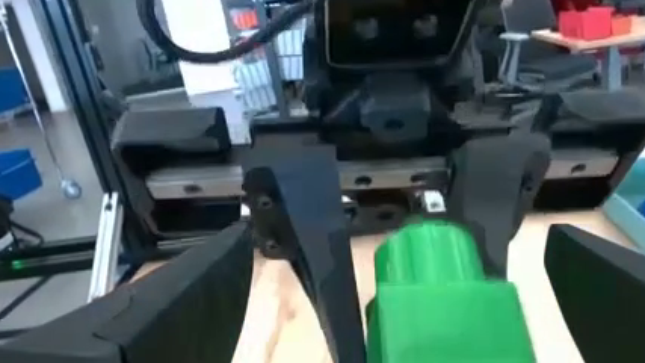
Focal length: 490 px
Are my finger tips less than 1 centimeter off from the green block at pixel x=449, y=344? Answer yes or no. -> No.
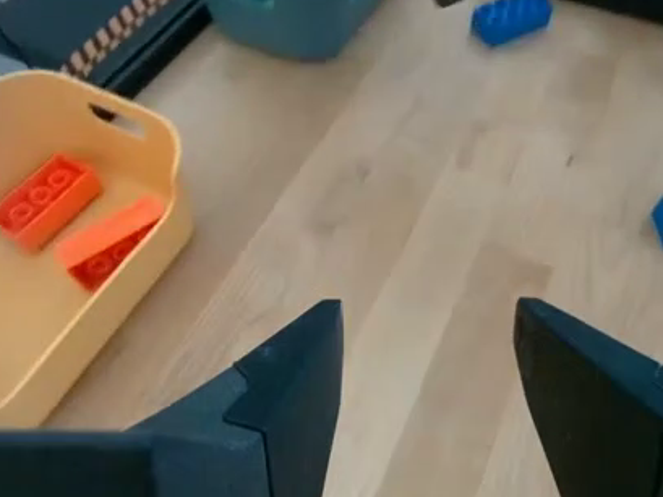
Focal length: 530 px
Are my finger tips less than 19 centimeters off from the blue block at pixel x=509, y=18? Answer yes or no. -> No.
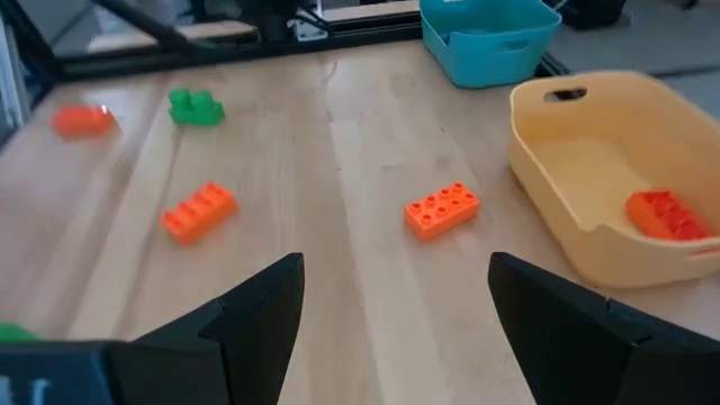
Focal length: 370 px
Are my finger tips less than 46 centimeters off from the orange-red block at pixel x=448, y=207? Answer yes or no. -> Yes.
